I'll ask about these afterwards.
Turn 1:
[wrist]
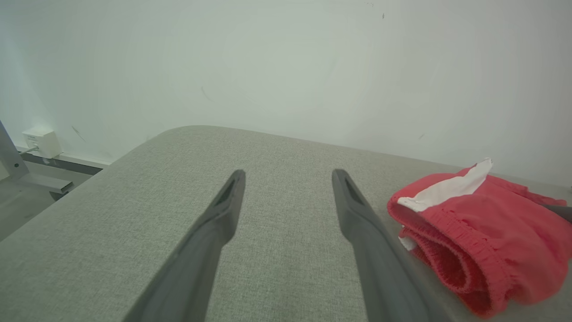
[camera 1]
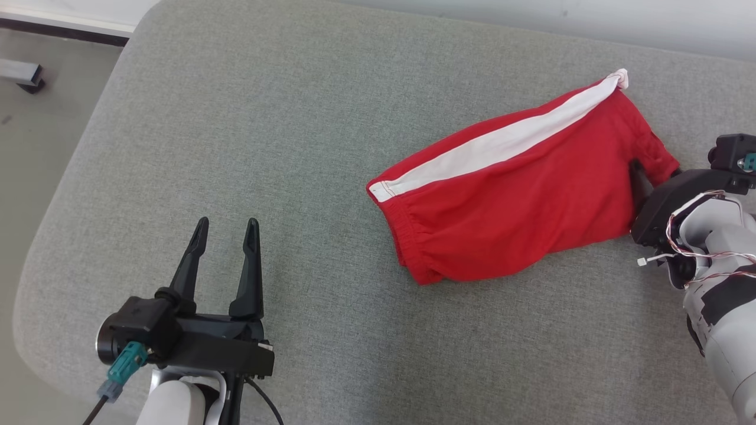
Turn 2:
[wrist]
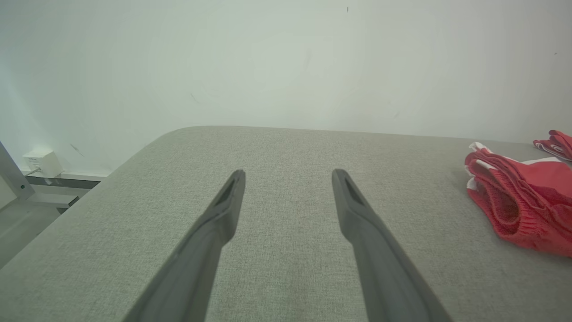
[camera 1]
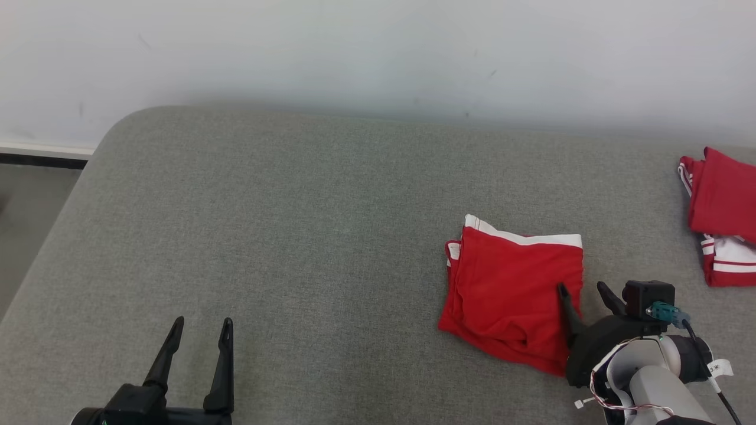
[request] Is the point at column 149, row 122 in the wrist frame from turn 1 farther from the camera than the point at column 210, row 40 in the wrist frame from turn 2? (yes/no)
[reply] Yes.
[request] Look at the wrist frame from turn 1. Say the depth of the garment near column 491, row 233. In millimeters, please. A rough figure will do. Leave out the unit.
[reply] 186
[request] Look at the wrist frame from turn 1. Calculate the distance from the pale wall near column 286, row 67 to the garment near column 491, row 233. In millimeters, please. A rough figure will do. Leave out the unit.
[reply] 484
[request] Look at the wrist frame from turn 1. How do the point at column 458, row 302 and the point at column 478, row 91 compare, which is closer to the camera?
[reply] point at column 458, row 302
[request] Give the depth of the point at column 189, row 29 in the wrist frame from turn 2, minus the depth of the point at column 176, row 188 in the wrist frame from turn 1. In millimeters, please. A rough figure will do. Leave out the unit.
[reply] 260
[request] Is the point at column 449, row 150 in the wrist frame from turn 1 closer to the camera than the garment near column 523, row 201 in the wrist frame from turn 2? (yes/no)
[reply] No.
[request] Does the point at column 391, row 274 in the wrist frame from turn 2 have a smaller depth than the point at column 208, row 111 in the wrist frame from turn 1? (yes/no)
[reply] Yes.
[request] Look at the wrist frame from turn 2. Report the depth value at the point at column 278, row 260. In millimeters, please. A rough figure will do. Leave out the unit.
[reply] 210
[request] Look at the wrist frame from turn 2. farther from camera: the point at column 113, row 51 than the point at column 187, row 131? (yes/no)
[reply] Yes.
